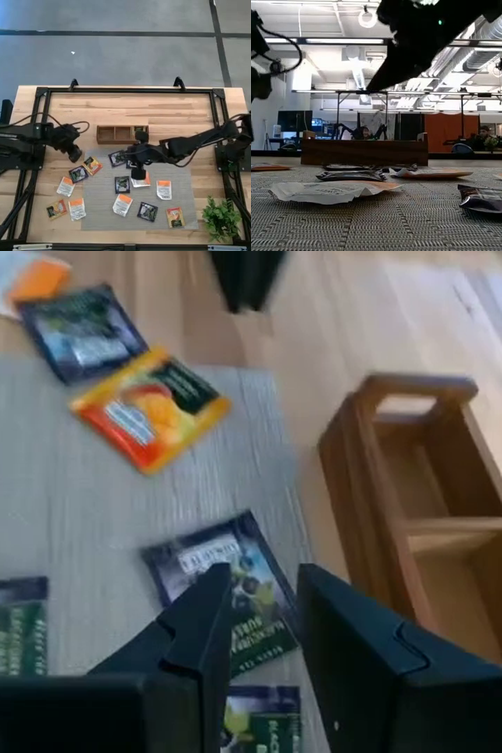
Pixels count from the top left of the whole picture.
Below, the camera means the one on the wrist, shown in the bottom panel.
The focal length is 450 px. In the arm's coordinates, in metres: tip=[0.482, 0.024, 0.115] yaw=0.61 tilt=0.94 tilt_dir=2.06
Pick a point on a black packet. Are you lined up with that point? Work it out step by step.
Black packet: pixel (257, 587)
Going straight down, the gripper lands at: (212, 680)
Offset right in the image ≈ 0.022 m
Offset up in the image ≈ 0.046 m
Image right, in the arm's axes = (cos(yaw), sin(yaw)) = (cos(0.61), sin(0.61)) = (0.820, 0.573)
Image up, in the arm's axes = (-sin(yaw), cos(yaw)) = (-0.573, 0.820)
Move = offset right × image right + offset up × image up = 0.022 × (0.820, 0.573) + 0.046 × (-0.573, 0.820) = (-0.008, 0.050) m
New position = tip + move = (0.482, 0.024) + (-0.008, 0.050) = (0.474, 0.074) m
Distance to move = √((-0.008)² + 0.050²) = 0.051 m
Lined up (within 0.02 m)? 0.051 ≥ 0.02, so no
